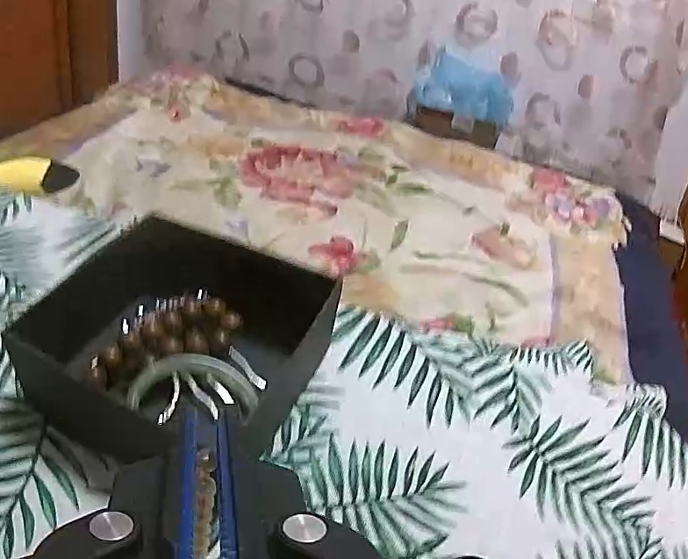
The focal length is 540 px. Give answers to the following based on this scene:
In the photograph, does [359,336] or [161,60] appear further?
[161,60]

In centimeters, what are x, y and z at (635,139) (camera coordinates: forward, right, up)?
(180.0, 114.1, 51.0)

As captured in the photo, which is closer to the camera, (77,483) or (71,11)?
(77,483)

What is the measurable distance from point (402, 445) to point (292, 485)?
19.9 centimetres

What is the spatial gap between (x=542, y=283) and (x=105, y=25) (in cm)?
206.1

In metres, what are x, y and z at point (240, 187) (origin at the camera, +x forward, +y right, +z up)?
(1.055, -0.202, 0.184)

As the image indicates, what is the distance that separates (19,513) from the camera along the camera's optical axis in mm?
203

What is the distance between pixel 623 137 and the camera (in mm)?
1813

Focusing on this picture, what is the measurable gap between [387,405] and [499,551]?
0.105 metres

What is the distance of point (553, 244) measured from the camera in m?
1.099

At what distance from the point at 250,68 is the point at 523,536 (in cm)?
216.2

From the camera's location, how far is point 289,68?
6.788 feet

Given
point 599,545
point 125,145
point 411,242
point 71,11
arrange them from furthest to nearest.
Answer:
point 71,11 > point 125,145 > point 411,242 > point 599,545

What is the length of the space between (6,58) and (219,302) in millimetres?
1128

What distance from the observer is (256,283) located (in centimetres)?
30.8

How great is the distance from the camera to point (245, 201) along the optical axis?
1005mm

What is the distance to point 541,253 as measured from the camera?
1.056m

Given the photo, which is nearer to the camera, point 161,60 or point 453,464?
point 453,464

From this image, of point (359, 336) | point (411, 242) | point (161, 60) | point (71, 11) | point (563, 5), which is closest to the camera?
point (359, 336)

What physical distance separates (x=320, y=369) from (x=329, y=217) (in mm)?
721

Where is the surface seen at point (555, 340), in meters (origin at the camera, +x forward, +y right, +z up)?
(0.836, 0.352, -0.094)

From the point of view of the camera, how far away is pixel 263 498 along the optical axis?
0.089 m

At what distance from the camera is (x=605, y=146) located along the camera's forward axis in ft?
6.061
